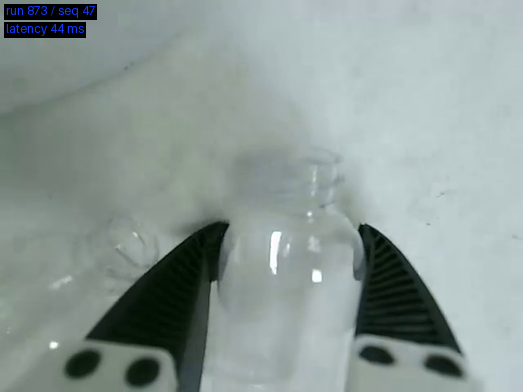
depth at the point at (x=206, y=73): 114 mm
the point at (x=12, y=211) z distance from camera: 123 mm
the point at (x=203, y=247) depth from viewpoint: 120 mm
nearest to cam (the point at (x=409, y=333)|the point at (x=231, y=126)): The point at (x=409, y=333)
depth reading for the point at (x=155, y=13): 107 mm
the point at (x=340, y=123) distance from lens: 121 mm
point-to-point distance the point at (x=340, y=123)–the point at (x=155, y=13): 65 mm
